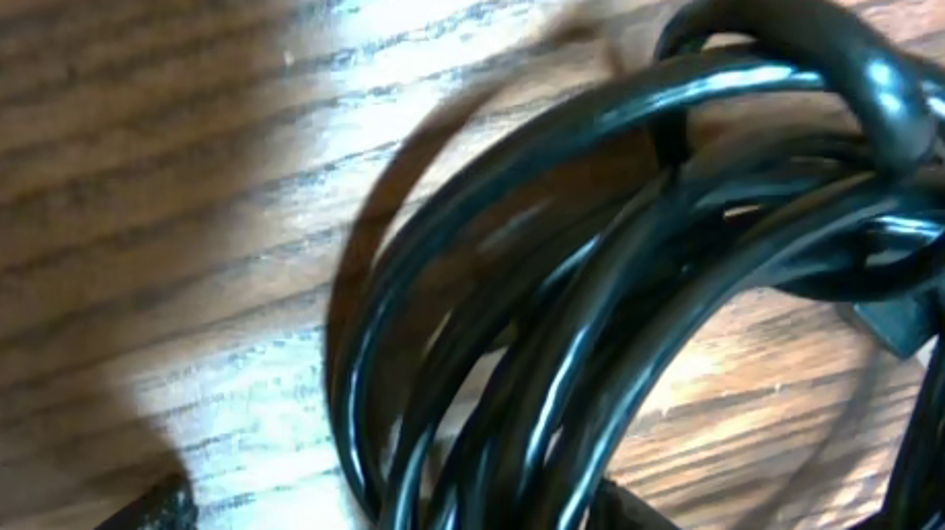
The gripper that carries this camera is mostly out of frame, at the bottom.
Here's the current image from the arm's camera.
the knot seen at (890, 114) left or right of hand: Right
